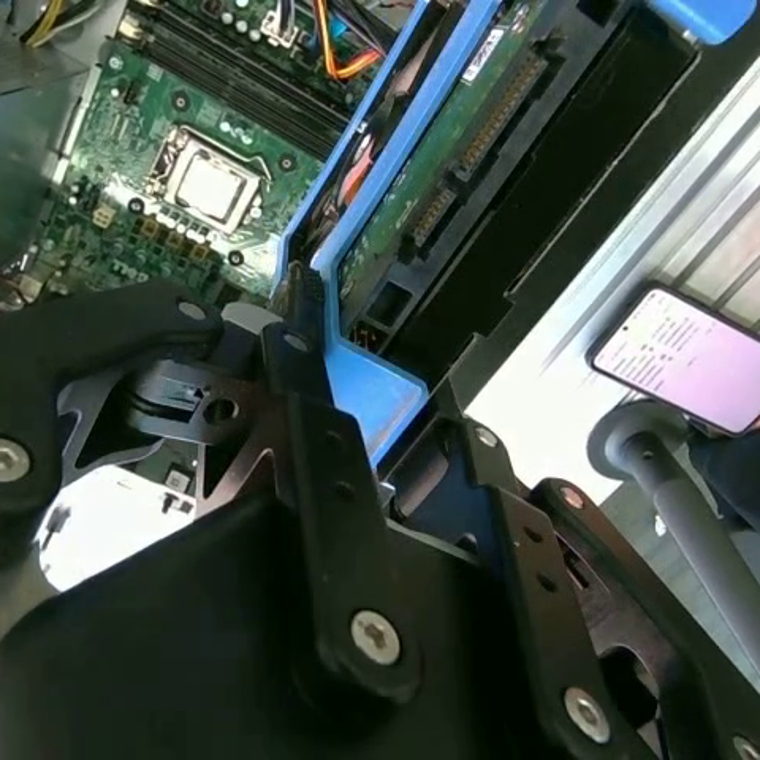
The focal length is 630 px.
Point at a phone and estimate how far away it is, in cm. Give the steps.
Pixel: (670, 349)
Edges: (676, 407), (721, 317)
Size in pixels = sqrt((721 - 676)^2 + (407 - 317)^2) = 101 px
True size ≈ 7.9 cm
Depth = focal length * true size / size in pixels = 630 * 7.9 / 101 = 49.3 cm
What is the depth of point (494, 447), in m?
0.125
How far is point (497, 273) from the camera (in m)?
0.134
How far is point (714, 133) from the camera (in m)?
0.405
